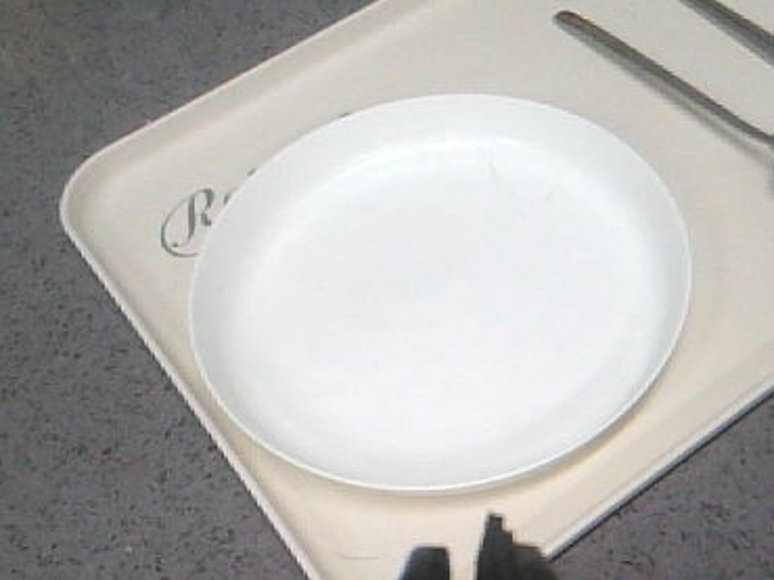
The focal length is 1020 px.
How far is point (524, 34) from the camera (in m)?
0.47
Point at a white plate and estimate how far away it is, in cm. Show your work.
Position in the image: (440, 294)
Edge pixels: (193, 293), (689, 293)
Span in the image = 689 - 193 = 496 px
Real span ≈ 18.2 cm
Depth = focal length · real span / span in the image = 1020 · 18.2 / 496 = 37.4 cm
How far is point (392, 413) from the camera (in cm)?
36.1
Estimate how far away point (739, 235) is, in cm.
39.2
